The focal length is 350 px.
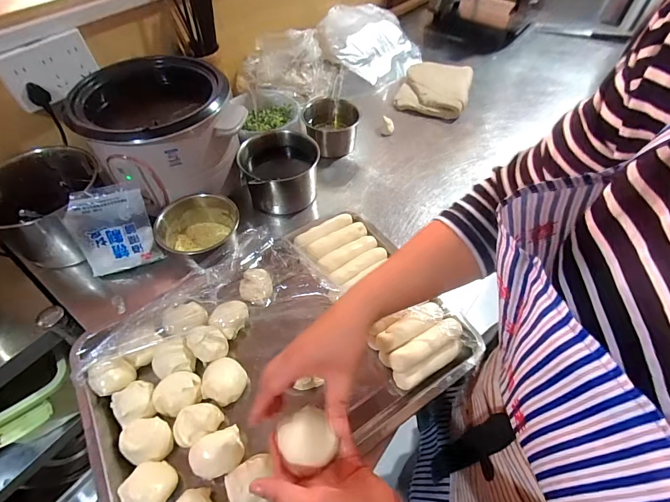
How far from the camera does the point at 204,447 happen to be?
0.423m

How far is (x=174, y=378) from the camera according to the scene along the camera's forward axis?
472 millimetres

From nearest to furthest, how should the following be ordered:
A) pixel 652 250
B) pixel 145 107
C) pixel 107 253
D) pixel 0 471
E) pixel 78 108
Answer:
1. pixel 652 250
2. pixel 78 108
3. pixel 107 253
4. pixel 145 107
5. pixel 0 471

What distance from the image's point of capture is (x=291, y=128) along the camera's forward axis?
0.723 metres

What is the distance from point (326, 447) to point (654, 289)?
29.1 centimetres

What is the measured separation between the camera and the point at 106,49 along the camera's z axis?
700 millimetres

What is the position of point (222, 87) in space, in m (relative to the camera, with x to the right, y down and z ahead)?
(-0.199, -0.291, 0.622)

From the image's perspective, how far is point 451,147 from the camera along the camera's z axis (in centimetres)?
86.1

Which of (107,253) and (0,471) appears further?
(0,471)

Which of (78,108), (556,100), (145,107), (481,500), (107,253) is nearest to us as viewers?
(481,500)

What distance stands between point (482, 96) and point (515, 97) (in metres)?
0.110

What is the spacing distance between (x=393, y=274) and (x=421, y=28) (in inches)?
58.49

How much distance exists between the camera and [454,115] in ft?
3.058

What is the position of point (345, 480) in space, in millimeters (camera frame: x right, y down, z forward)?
(10, 217, 331)

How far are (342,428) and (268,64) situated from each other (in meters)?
0.852

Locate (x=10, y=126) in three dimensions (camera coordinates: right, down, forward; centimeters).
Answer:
(-56.2, -21.7, 60.7)

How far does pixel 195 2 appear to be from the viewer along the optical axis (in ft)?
2.483

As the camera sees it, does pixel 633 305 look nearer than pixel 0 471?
Yes

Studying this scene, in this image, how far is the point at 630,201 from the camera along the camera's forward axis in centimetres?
20.9

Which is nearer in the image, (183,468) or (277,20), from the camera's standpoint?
(183,468)

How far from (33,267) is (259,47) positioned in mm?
732

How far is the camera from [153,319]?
1.621 feet

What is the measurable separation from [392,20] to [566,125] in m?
1.080
